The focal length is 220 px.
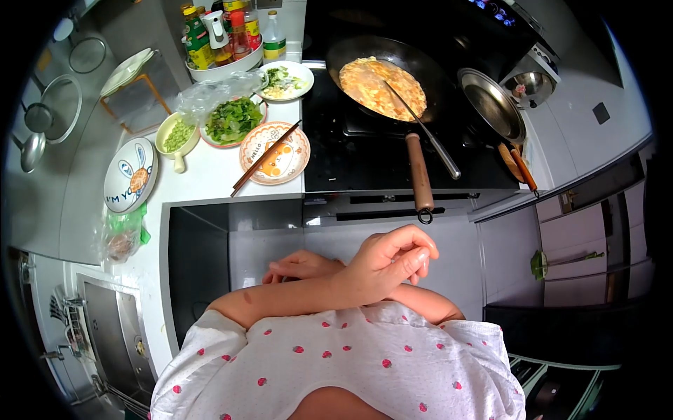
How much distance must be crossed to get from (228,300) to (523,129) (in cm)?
99.1

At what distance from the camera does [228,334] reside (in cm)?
18.9

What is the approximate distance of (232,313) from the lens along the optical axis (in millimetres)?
236

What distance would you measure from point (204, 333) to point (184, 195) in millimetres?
457

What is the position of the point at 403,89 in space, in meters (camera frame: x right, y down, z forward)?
(0.203, -0.338, 0.525)

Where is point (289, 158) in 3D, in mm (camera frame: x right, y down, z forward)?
(-110, -126, 532)

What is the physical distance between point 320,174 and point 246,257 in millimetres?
869

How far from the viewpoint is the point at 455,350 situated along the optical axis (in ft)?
0.549

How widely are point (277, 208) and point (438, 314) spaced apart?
1048 mm

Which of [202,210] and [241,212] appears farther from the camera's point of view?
[241,212]

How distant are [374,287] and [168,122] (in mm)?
685

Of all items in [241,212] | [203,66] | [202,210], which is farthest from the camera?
[241,212]

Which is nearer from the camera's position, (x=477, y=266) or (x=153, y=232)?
(x=153, y=232)

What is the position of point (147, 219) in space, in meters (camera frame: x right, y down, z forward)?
(-0.510, 0.030, 0.430)

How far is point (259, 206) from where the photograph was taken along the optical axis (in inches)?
45.44

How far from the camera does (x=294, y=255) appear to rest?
0.306 m

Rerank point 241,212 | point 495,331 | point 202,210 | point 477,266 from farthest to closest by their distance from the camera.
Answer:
point 477,266, point 241,212, point 202,210, point 495,331

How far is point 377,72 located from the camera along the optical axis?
0.530m

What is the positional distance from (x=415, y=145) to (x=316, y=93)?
387 millimetres

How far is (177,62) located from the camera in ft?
1.337

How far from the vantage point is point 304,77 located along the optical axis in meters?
0.592

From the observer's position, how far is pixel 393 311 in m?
0.244
